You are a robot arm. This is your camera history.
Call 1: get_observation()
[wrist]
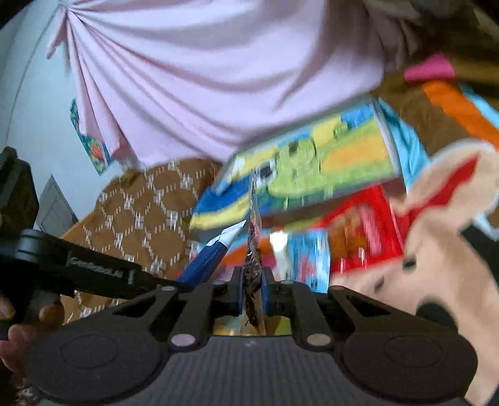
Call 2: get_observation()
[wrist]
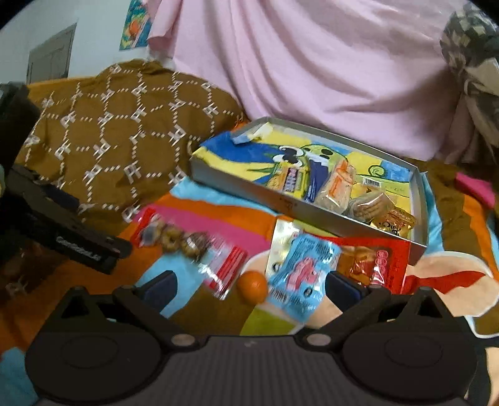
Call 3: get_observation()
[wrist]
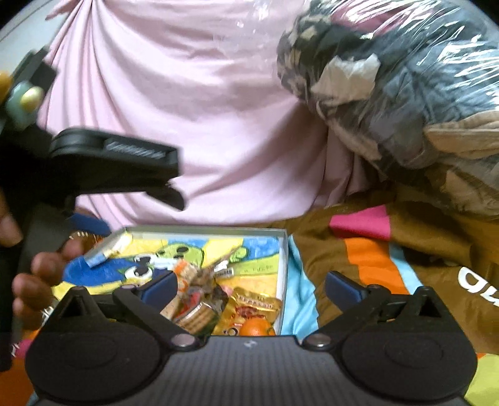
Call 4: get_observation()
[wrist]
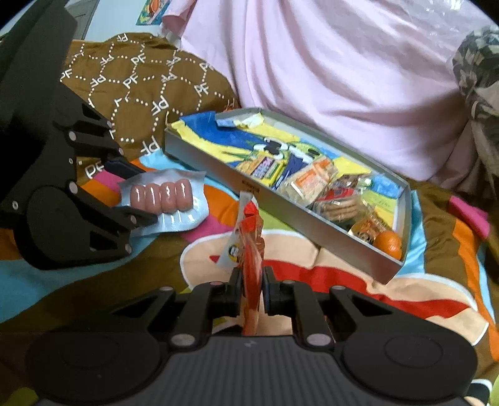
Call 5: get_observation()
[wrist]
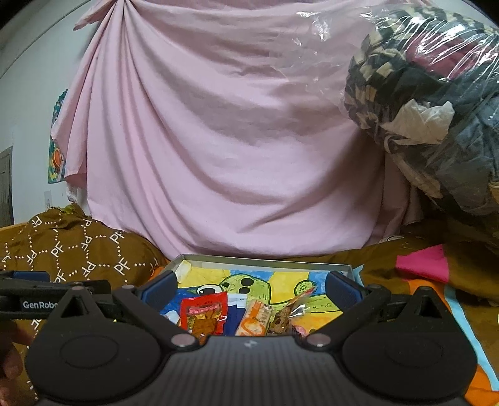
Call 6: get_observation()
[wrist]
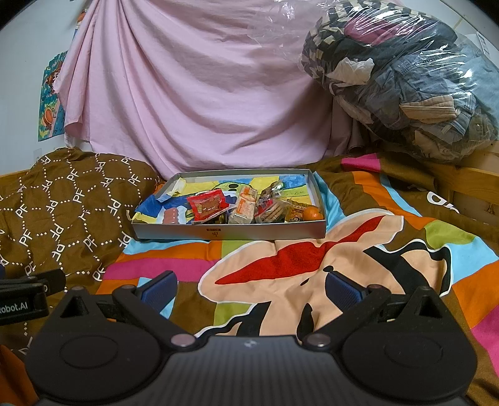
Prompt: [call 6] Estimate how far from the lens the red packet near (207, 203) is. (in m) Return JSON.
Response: {"value_m": 0.452}

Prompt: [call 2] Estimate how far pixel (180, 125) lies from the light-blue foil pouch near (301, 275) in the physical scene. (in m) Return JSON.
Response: {"value_m": 0.308}

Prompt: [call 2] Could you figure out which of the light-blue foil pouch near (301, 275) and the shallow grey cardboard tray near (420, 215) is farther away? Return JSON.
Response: {"value": "shallow grey cardboard tray"}

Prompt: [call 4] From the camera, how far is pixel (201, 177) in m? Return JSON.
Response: {"value_m": 0.226}

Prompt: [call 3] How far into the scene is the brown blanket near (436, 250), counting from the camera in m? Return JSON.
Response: {"value_m": 0.234}

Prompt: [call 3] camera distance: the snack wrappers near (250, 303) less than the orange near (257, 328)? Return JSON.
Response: {"value": false}

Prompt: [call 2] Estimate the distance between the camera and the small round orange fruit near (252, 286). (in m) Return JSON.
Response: {"value_m": 0.223}

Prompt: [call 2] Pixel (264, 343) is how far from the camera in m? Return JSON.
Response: {"value_m": 0.056}

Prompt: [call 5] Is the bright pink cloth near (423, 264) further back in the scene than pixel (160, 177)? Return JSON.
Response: {"value": false}

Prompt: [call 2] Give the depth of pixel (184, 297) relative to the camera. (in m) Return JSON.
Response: {"value_m": 0.224}

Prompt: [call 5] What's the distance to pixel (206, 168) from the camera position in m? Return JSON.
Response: {"value_m": 0.505}

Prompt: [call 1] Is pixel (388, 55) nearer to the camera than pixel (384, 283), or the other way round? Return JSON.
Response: {"value": "pixel (384, 283)"}

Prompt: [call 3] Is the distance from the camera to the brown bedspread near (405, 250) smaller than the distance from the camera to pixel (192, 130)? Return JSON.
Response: {"value": true}

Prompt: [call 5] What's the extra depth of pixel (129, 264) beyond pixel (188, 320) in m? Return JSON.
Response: {"value_m": 0.077}

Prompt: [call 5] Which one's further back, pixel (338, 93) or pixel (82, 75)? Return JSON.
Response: {"value": "pixel (82, 75)"}

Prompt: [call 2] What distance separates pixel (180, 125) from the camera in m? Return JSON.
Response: {"value_m": 0.363}

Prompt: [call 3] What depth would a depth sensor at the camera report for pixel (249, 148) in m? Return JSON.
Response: {"value_m": 0.483}

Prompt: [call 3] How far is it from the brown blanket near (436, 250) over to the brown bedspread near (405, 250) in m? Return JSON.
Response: {"value_m": 0.050}

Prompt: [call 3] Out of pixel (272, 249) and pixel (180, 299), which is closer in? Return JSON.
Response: {"value": "pixel (180, 299)"}

